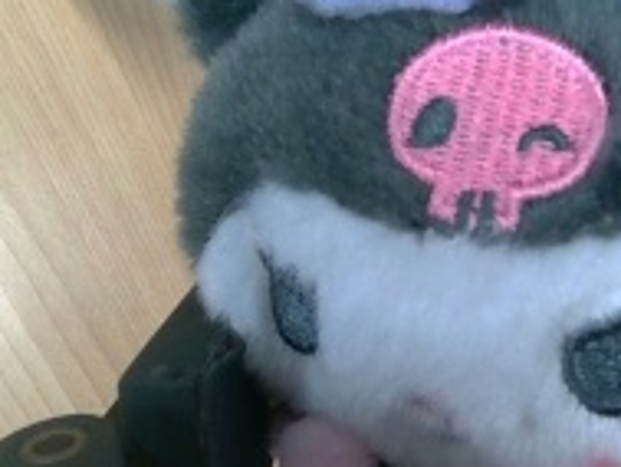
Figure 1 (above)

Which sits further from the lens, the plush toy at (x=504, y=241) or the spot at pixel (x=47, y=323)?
The spot at pixel (x=47, y=323)
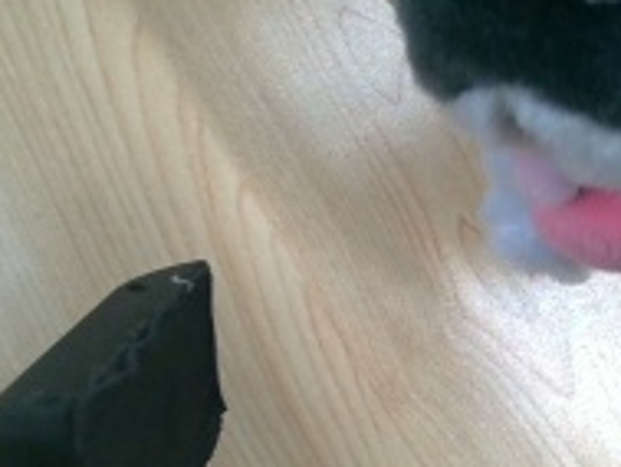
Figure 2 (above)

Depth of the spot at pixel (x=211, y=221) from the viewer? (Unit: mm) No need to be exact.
About 207 millimeters
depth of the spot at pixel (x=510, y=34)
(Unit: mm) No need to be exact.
About 74 millimeters
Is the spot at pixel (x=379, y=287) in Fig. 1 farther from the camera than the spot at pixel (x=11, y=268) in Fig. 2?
No
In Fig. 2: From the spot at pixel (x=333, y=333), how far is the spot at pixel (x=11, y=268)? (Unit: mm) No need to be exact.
About 89 millimeters
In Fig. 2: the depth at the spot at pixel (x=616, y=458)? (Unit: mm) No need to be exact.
About 198 millimeters
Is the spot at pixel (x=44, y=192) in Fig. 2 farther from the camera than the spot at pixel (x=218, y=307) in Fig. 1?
Yes
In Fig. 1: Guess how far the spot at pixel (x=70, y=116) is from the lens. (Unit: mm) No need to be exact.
About 304 millimeters
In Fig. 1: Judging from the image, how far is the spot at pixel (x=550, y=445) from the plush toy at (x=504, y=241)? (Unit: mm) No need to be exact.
About 21 millimeters
